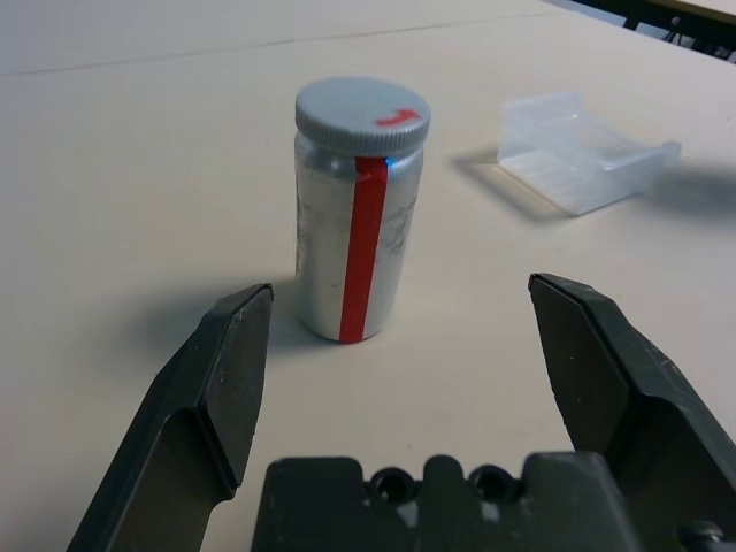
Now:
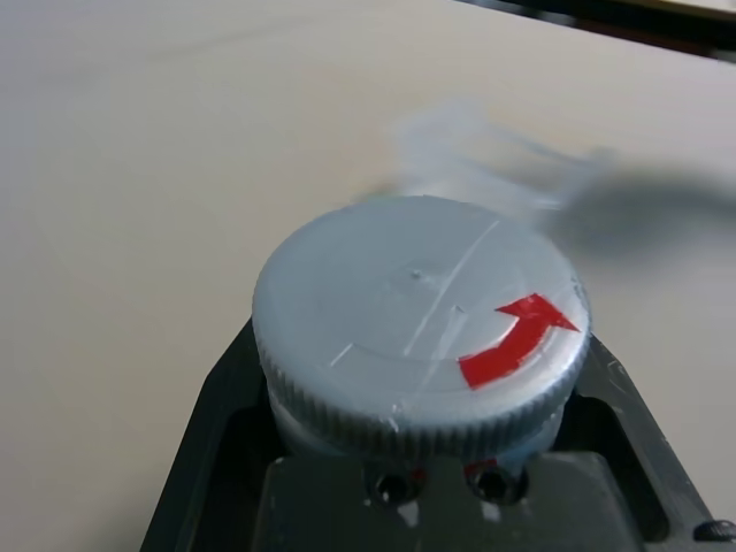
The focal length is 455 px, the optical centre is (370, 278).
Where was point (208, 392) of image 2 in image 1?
on the gripper
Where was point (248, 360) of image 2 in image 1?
on the gripper
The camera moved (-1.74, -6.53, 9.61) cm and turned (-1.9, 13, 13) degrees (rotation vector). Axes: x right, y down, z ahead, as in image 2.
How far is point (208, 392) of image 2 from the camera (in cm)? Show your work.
Match in image 1: it moves with the camera, so can't triangulate
Depth by eye: about 8.2 cm
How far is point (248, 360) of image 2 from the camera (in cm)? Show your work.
Match in image 1: it moves with the camera, so can't triangulate
Depth by eye: about 8.8 cm
